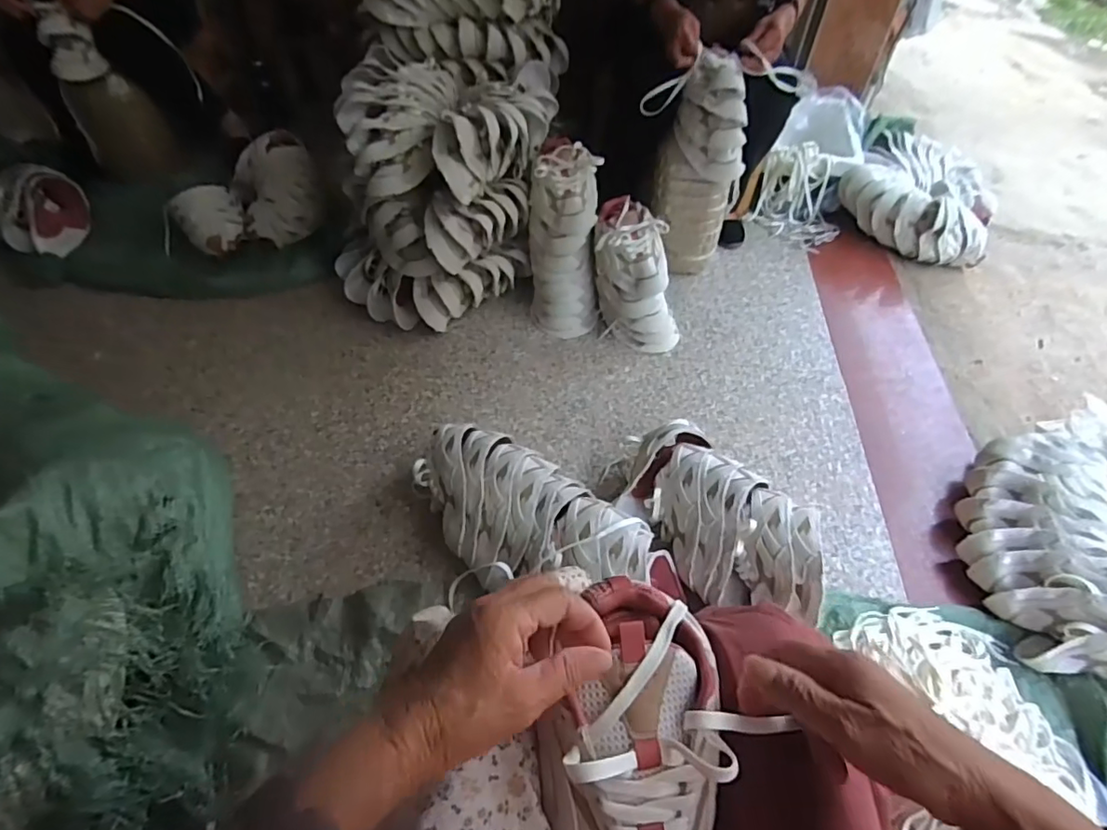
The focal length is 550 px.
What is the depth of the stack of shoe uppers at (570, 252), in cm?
119.9
